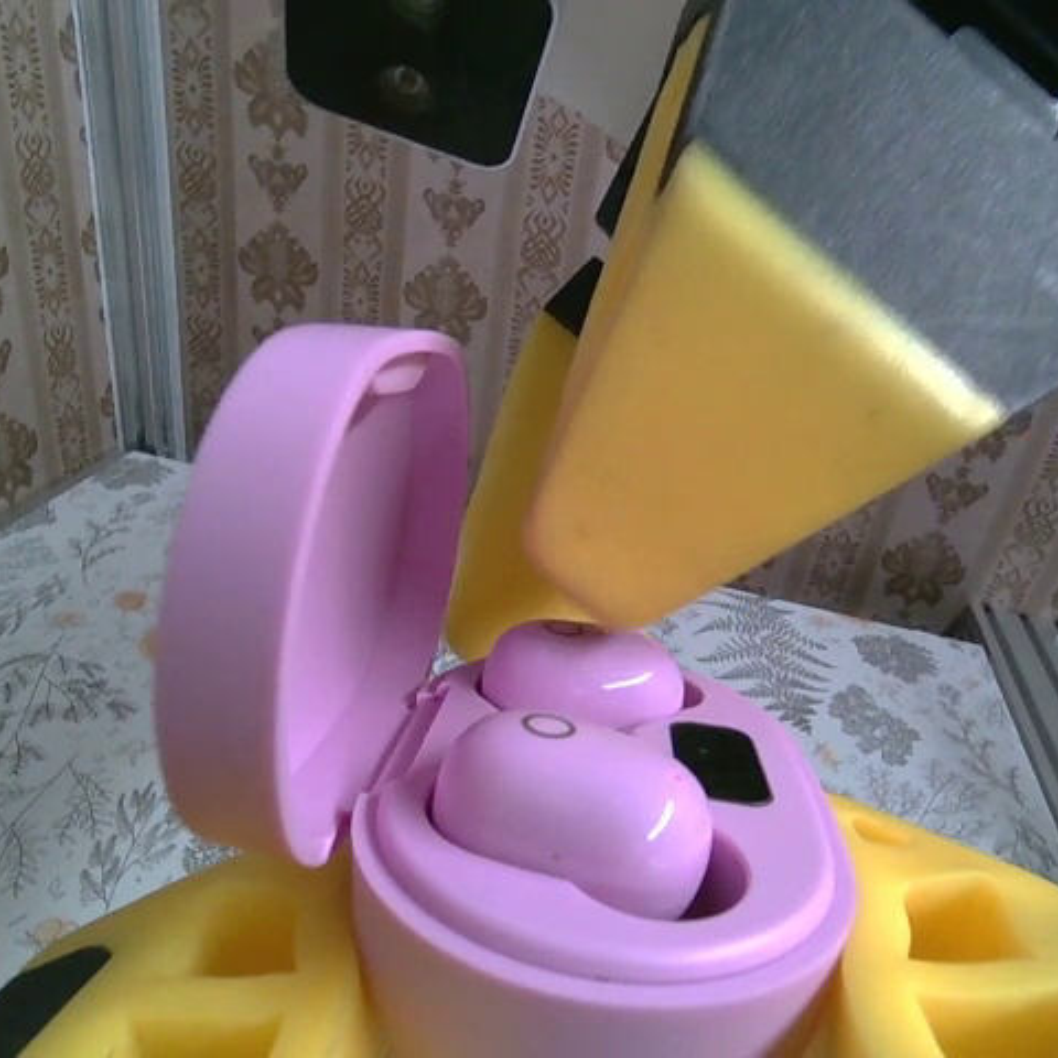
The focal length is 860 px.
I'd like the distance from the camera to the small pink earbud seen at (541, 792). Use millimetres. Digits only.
66

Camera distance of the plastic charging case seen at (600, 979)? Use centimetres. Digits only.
5.8

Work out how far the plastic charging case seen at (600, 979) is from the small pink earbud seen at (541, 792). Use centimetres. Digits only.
1.4

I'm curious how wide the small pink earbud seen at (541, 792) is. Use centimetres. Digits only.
1.3

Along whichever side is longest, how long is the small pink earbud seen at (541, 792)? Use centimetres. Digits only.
2.2

